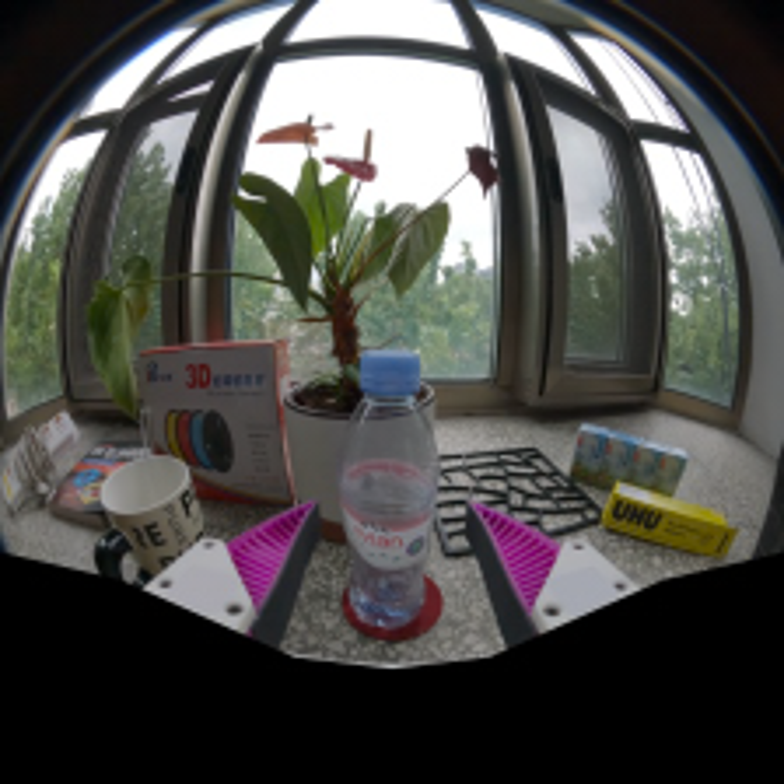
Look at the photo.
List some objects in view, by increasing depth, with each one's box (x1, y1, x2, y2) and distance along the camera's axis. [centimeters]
- clear plastic water bottle: [340, 350, 438, 630]; 15.8 cm
- red round coaster: [343, 574, 444, 640]; 22.9 cm
- potted anthurium plant: [88, 119, 497, 539]; 31.4 cm
- 3D filament box: [136, 340, 294, 504]; 31.9 cm
- blue tissue pack: [570, 424, 690, 497]; 37.0 cm
- black trivet: [434, 448, 602, 556]; 41.8 cm

